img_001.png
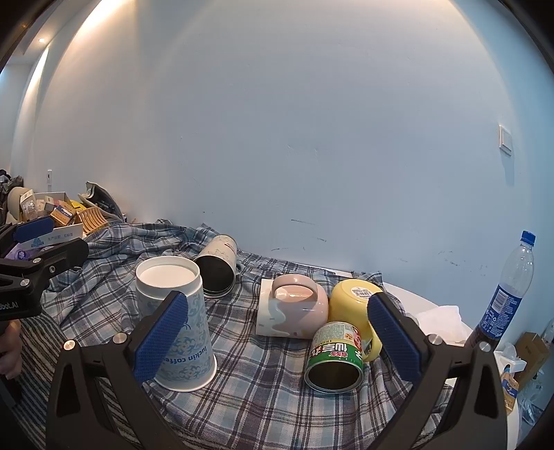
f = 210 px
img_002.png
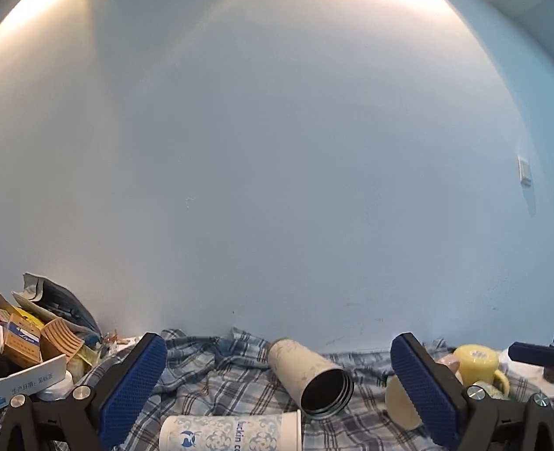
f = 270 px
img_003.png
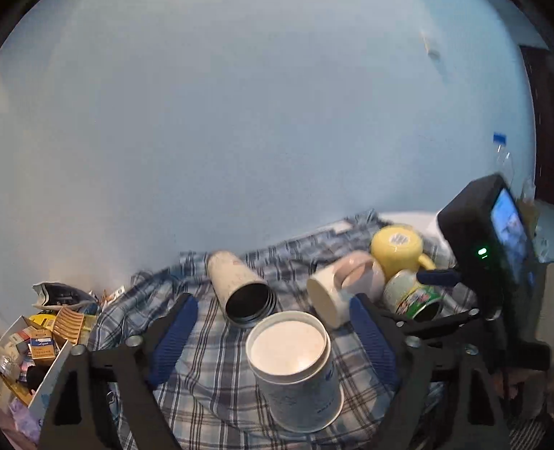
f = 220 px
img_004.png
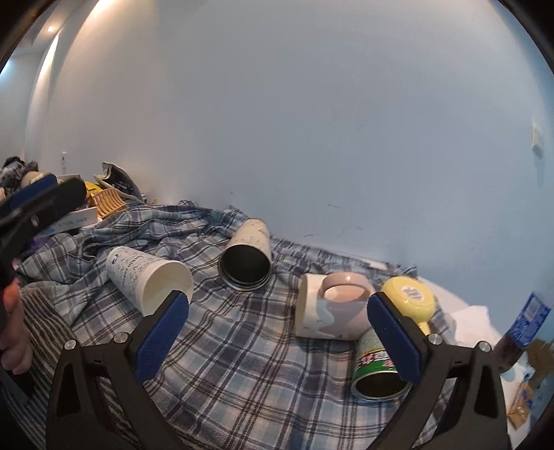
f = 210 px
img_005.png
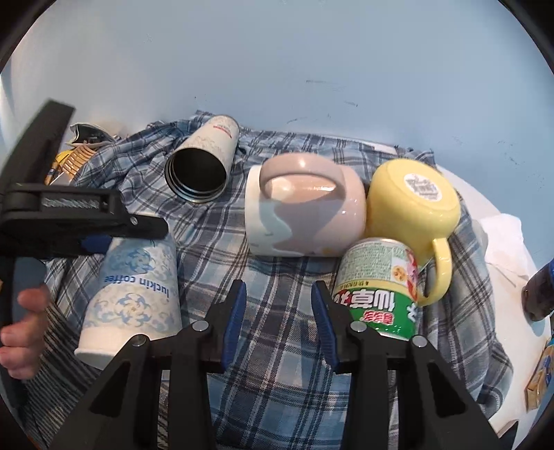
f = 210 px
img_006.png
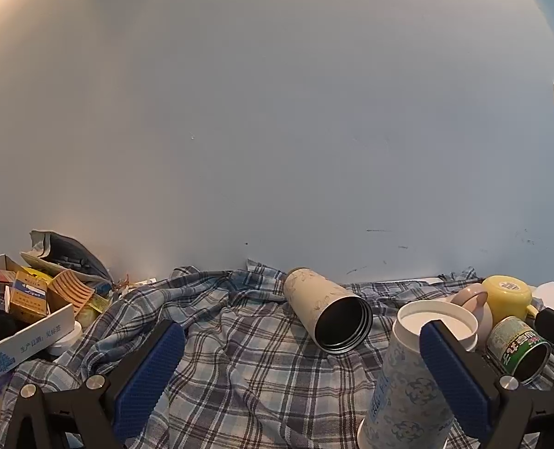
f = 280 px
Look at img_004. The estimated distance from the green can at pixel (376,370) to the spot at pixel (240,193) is 46.7 centimetres.
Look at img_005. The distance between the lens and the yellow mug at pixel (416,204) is 12.1 centimetres.
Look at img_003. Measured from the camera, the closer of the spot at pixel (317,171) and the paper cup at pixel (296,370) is the paper cup at pixel (296,370).
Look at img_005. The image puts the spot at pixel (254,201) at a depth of 15.2 centimetres.
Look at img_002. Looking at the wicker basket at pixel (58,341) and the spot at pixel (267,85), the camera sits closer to the wicker basket at pixel (58,341).
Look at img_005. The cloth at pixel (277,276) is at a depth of 18.8 centimetres.
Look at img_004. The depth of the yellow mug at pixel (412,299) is 20.5 centimetres.
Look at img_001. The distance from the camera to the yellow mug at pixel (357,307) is 23.6 centimetres.
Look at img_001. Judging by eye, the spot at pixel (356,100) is 42.0 centimetres from the camera.
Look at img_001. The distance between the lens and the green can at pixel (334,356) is 18.0 centimetres.
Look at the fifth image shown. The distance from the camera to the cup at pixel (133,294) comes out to 10.7 centimetres.
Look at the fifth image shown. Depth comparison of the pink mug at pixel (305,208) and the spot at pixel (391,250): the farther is the pink mug at pixel (305,208).
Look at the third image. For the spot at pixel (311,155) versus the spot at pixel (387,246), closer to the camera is the spot at pixel (387,246).
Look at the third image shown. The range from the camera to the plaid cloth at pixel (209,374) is 24.0 centimetres.
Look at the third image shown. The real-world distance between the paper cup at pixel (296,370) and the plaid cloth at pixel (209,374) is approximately 19.8 centimetres.
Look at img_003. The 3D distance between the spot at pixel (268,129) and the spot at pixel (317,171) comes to 15.3 centimetres.
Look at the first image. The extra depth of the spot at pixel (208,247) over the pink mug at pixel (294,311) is 12.7 centimetres.
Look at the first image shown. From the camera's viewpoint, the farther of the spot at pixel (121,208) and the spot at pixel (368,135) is the spot at pixel (121,208).
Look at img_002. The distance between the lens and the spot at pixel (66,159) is 47.8 centimetres.
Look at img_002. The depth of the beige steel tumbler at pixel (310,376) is 28.9 centimetres.
